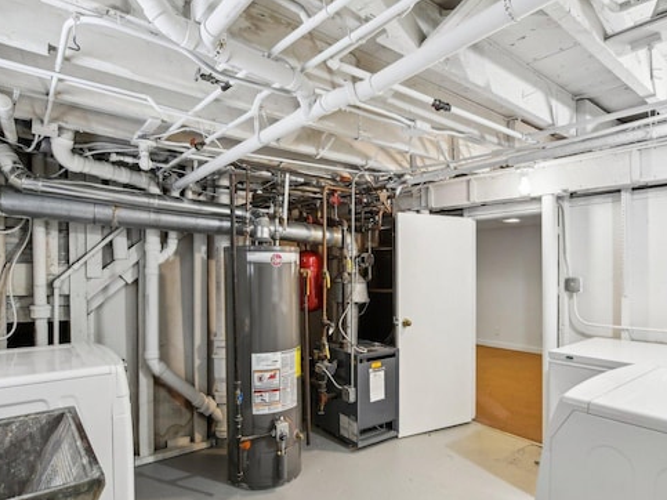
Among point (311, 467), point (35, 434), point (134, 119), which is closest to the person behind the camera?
point (35, 434)

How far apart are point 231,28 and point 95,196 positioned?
1.67 metres

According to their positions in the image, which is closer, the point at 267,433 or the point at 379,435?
the point at 267,433

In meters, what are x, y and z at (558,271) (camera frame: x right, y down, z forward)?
(1.79, 0.17, 3.12)

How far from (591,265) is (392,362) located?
174 cm

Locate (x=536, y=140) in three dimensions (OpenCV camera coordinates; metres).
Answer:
(1.28, -0.69, 2.52)

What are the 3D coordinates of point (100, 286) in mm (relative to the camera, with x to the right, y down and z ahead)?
(-1712, 278, 3113)

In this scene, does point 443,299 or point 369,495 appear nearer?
point 369,495

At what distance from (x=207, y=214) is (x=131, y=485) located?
1.84 meters

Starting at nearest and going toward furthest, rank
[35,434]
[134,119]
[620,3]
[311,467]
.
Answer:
[35,434]
[620,3]
[134,119]
[311,467]

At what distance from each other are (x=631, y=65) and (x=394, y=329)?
2403 mm

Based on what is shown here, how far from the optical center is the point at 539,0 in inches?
40.7

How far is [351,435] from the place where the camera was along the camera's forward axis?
3.20 m

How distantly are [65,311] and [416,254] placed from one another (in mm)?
2674

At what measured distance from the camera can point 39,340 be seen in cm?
283

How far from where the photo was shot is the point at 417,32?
1580 millimetres

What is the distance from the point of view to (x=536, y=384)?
4539mm

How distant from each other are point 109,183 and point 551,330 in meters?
3.50

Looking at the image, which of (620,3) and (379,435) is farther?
(379,435)

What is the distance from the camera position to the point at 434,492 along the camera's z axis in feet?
8.23

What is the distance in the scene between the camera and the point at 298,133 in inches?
106

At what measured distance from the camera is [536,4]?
1.05 m

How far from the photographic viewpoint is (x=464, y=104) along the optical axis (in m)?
2.49
